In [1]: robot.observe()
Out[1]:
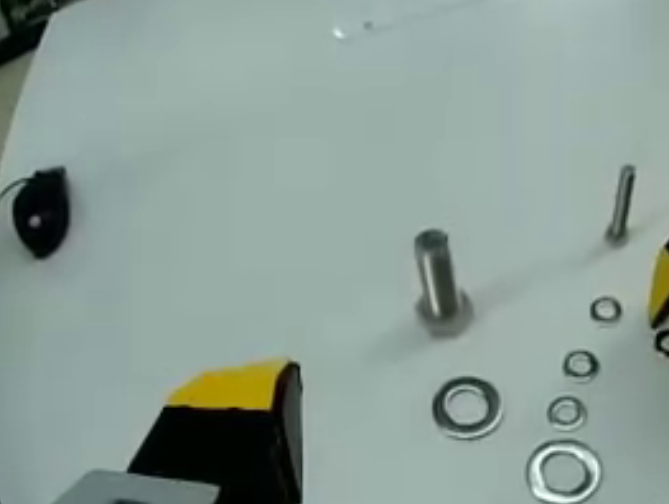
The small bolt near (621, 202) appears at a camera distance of 291 mm.
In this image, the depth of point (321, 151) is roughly 448 mm.
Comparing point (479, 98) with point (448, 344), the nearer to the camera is point (448, 344).
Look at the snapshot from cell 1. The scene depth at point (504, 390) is 275 mm.
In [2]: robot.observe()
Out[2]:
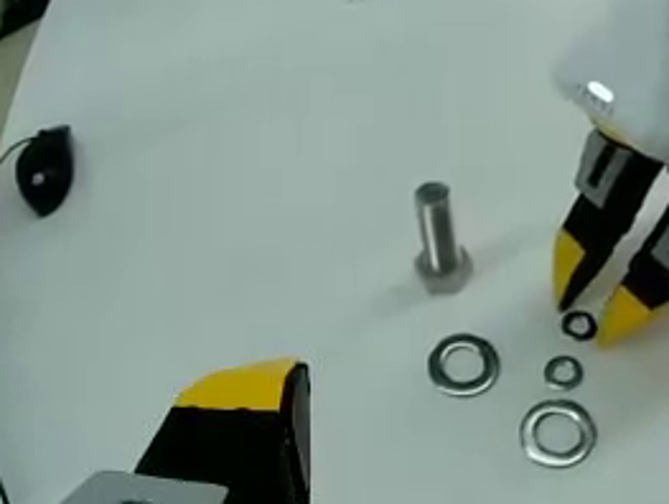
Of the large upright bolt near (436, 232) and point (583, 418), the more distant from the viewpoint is the large upright bolt near (436, 232).
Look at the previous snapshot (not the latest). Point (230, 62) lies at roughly 600 mm from the camera.
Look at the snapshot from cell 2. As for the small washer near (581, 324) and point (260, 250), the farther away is point (260, 250).
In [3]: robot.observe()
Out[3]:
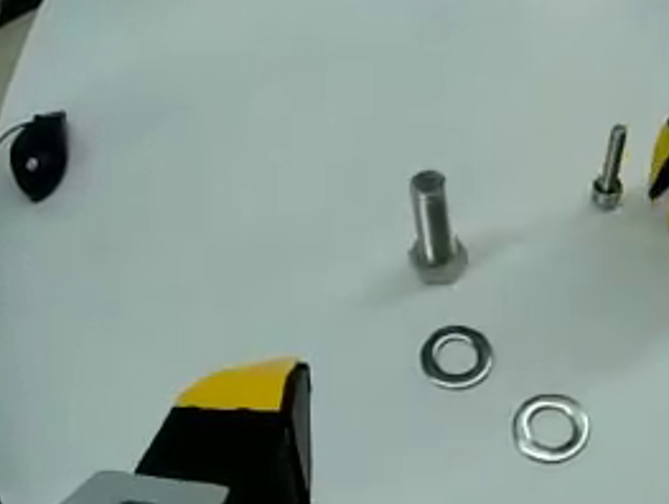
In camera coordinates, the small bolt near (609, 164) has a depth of 288 mm.
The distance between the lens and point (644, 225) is 290 mm.
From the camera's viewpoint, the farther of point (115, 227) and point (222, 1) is point (222, 1).
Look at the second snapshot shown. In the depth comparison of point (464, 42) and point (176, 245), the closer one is point (176, 245).
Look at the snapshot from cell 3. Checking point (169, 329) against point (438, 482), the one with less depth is point (438, 482).
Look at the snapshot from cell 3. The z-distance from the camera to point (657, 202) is 297 mm.
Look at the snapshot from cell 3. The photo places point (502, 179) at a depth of 340 mm.
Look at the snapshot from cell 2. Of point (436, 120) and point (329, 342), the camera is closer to point (329, 342).
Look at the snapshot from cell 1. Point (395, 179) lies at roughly 406 mm from the camera.
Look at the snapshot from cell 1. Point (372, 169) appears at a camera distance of 418 mm.
